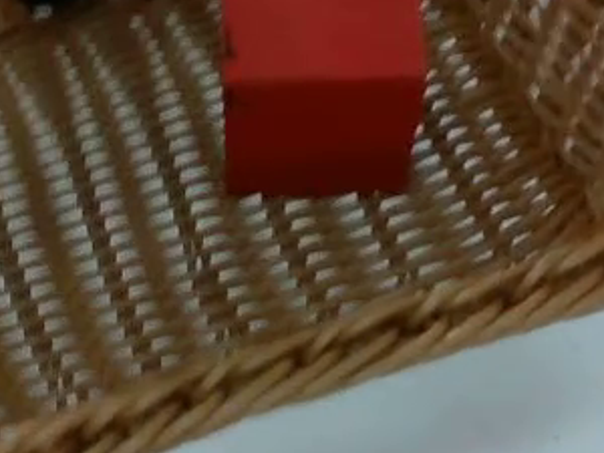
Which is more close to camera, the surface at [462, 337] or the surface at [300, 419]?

the surface at [462, 337]

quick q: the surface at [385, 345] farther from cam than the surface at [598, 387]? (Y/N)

N

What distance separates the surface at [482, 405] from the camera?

around 21.5 inches

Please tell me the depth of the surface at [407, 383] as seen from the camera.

around 21.6 inches

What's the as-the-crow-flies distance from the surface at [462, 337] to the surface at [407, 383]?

around 10.0 inches

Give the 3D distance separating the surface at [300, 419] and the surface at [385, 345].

around 9.8 inches

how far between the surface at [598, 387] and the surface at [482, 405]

around 2.1 inches

